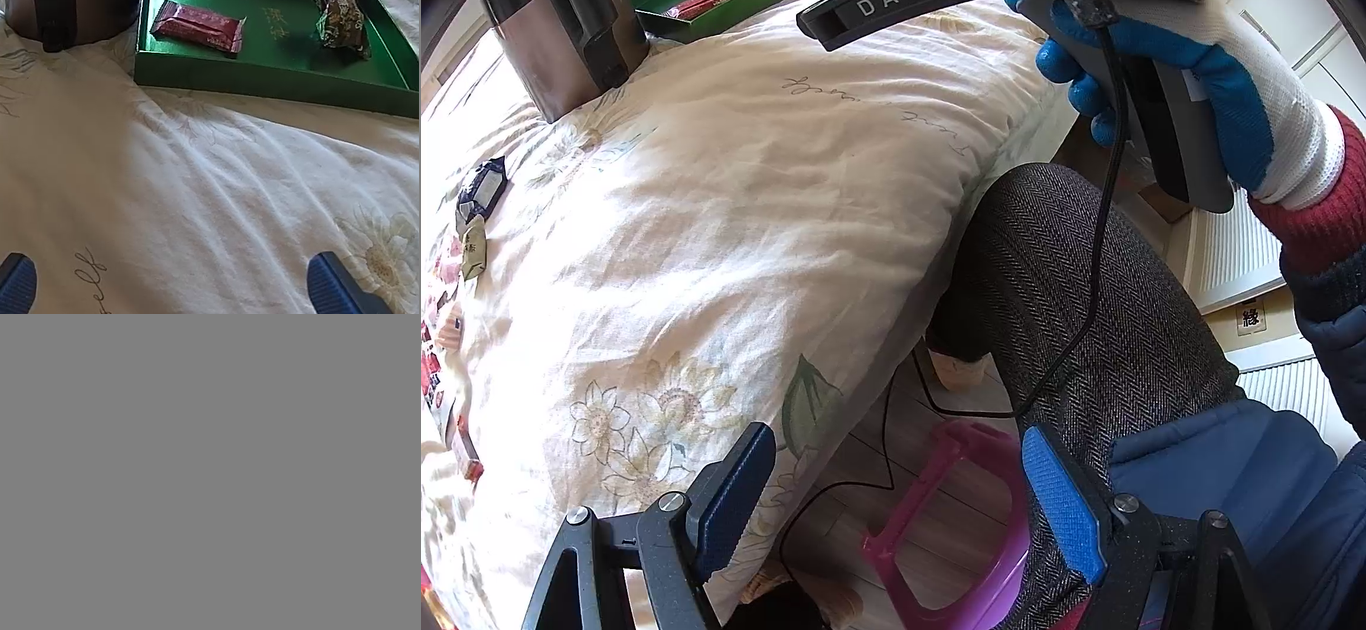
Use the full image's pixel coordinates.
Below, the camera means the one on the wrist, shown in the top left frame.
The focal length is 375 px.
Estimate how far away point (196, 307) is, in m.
0.175
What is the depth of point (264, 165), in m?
0.238
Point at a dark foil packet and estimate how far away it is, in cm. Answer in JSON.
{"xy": [342, 20], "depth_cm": 33.9}
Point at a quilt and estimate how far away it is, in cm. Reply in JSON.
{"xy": [122, 171], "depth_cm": 21.7}
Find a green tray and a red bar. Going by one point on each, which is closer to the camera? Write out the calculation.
Green tray: pixel (280, 87), depth ≈ 30.2 cm
Red bar: pixel (199, 29), depth ≈ 33.5 cm
Compare the depths: 30.2 < 33.5
Answer: green tray
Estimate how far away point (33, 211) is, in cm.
19.5
